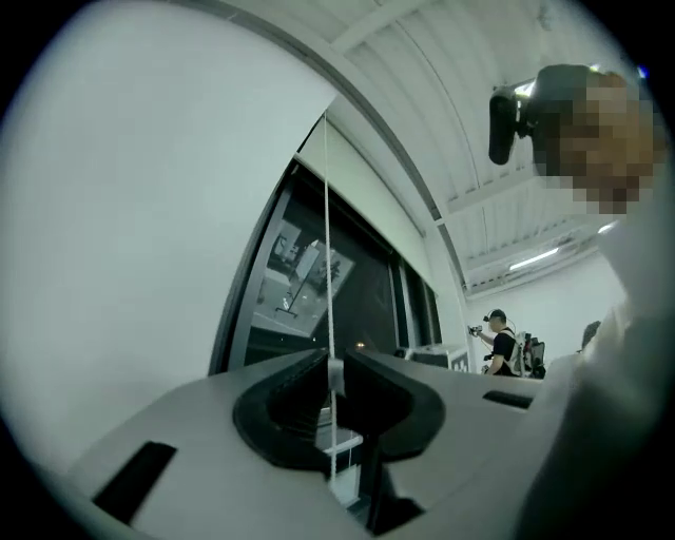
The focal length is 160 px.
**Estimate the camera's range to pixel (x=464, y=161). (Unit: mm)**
1096

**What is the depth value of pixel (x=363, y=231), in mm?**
712

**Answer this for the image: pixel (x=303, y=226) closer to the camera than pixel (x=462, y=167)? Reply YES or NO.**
YES

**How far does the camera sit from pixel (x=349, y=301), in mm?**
545

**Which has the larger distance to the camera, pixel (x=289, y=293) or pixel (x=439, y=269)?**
pixel (x=439, y=269)

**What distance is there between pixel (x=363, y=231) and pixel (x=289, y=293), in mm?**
463

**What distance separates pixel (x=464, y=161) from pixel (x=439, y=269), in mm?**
1095

